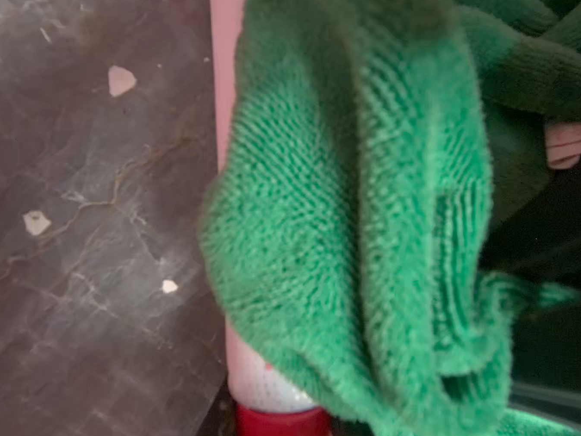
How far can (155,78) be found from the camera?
9.2cm

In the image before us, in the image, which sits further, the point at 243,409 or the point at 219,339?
the point at 219,339

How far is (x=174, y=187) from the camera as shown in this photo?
94mm

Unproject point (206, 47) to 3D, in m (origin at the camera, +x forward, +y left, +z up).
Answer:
(0.094, 0.028, 0.053)

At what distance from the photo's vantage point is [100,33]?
8.9 cm

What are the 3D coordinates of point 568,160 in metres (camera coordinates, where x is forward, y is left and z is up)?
(0.092, -0.087, 0.017)

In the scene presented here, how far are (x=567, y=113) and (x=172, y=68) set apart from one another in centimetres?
12.3

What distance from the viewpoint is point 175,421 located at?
0.095 m

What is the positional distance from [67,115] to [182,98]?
1.38 inches

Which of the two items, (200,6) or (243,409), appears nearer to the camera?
(243,409)

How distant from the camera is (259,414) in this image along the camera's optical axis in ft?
0.231

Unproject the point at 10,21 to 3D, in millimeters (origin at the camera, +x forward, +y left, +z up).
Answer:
(84, 85, 56)

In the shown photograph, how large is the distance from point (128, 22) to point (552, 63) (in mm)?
127

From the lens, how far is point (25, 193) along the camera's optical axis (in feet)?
0.283

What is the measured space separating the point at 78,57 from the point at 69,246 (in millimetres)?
55

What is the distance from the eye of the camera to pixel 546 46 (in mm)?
83

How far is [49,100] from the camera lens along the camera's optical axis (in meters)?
0.087

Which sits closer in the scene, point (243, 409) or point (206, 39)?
point (243, 409)

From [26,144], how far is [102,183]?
0.95 inches

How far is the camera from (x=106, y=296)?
0.091 meters
